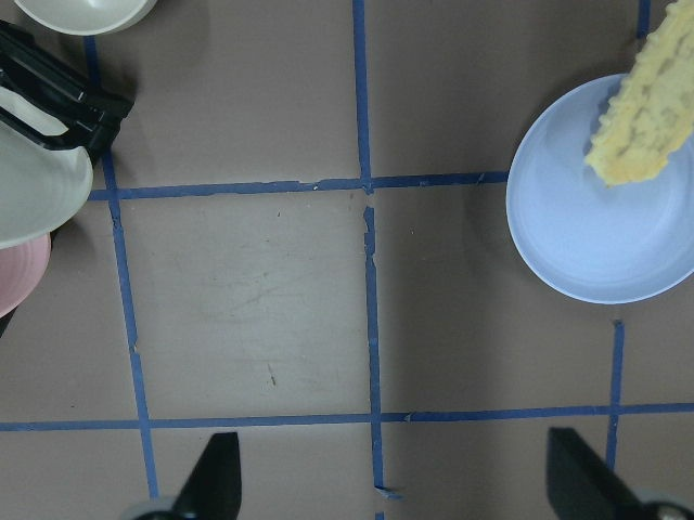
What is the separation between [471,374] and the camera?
50.1 cm

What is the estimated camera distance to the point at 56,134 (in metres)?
0.430

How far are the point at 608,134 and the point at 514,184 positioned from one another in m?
0.084

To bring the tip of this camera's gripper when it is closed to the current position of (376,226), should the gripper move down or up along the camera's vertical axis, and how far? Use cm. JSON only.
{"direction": "up", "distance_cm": 8.9}

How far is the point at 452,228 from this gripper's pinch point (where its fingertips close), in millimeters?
332

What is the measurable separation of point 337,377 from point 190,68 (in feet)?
1.054

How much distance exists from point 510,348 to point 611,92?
249mm

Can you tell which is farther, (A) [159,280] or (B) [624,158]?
(A) [159,280]

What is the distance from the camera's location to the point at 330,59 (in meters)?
0.438

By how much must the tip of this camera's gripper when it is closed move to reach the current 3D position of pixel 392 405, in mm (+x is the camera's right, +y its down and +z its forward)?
(29, 91, 350)

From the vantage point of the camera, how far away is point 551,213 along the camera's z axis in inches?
18.10

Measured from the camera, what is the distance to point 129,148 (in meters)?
0.459

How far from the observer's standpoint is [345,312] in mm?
490

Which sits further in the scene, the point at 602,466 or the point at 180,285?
the point at 180,285

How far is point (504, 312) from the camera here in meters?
0.487

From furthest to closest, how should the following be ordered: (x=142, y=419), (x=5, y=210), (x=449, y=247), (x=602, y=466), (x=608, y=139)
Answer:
(x=142, y=419) > (x=449, y=247) > (x=608, y=139) > (x=5, y=210) > (x=602, y=466)

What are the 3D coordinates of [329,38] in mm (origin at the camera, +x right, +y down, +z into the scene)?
(-20, -191, 435)

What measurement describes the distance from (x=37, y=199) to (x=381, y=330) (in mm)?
320

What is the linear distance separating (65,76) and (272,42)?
0.168 meters

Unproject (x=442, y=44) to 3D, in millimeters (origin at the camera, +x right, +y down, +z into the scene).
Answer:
(79, -186, 434)

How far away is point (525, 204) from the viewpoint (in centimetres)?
45.3

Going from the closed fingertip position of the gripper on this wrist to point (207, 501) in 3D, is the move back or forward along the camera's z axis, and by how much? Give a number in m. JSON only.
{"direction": "back", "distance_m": 0.045}

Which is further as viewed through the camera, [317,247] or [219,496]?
[317,247]

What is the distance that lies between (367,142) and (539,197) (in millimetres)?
164

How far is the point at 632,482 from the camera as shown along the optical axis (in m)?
0.524

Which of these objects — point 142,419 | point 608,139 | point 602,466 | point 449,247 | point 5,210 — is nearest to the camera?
point 602,466

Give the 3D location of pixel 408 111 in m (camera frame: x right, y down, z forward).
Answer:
(0.050, -0.132, 0.447)
